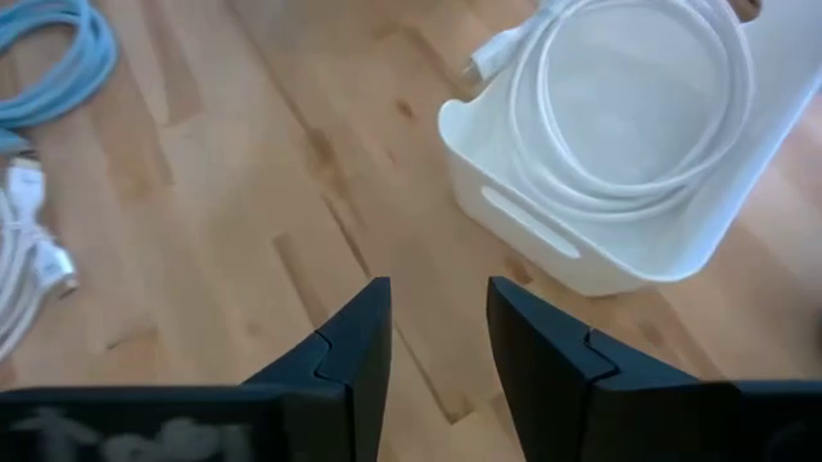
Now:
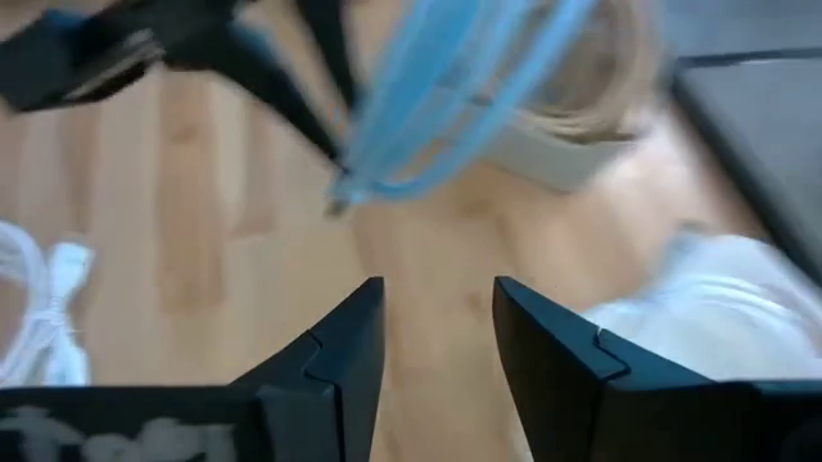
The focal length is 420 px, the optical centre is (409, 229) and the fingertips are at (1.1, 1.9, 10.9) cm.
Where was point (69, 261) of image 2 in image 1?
[26, 181]
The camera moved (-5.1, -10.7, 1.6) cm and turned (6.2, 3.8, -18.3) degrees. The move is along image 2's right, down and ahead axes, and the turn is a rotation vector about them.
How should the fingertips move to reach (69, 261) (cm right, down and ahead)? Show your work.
Same point in image 1: (26, 181)
Lens distortion: small
Without the rotation = (26, 181) rotated by (-6.2, -3.8, 18.3) degrees = (11, 98)
Disparity in y = 98 - 261 = -163 px
Pixels from centre = 98 - 229 = -131 px
Depth = (focal length · move down - pixels from centre · move ahead) / disparity = (420 · (-10.7) - (-131) · 1.6) / (-163) = (-4494 - (-209.6)) / (-163) = -4284.4 / (-163) = 26.3 cm
Right of the camera ≈ -21.5 cm
Down from the camera ≈ 2.0 cm
From the fingertips = (right, down, depth) - fingertips = (-21.5, 2.0, 26.3) - (1.1, 1.9, 10.9) = (-22.6, 0.1, 15.4) cm
Would closing now pinch that exact spot? no
